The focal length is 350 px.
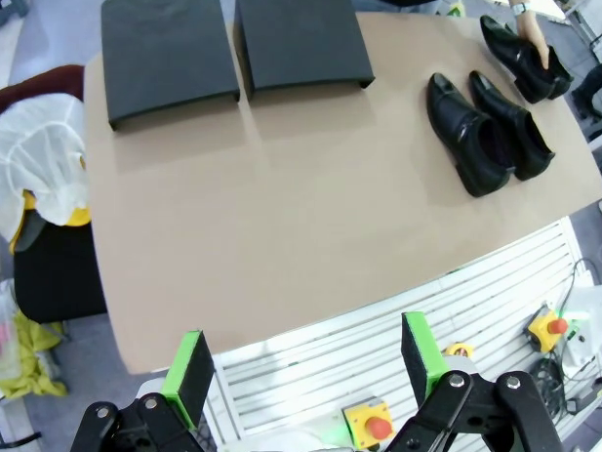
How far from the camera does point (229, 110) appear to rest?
581mm

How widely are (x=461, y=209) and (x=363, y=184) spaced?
0.196 metres

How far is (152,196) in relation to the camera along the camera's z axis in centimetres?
51.8

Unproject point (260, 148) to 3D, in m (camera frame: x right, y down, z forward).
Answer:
(-0.067, -0.127, 0.571)

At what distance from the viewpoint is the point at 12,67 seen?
147.7 centimetres

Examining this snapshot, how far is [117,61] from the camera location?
0.477 meters

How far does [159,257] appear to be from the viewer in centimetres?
49.6

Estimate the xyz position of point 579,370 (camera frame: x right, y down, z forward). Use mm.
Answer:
(757, 390, 692)

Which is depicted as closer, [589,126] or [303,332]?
[303,332]

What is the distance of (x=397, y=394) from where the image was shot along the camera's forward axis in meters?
0.635

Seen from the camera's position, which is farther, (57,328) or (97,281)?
(57,328)

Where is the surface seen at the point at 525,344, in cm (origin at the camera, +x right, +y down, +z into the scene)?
(54.7, 28.6, 71.0)

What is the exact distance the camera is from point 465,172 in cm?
59.9

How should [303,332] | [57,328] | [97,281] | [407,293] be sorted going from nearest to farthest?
[303,332], [407,293], [97,281], [57,328]

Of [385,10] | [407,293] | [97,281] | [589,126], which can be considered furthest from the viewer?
[589,126]

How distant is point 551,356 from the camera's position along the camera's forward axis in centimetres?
68.7

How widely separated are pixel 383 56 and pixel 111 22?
1.768 feet

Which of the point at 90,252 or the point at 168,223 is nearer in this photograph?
the point at 168,223

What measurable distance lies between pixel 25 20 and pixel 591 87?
4.402 m

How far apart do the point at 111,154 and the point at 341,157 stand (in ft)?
1.277

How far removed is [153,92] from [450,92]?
542mm

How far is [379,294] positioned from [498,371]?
1.397ft

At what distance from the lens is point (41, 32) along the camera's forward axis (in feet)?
5.147
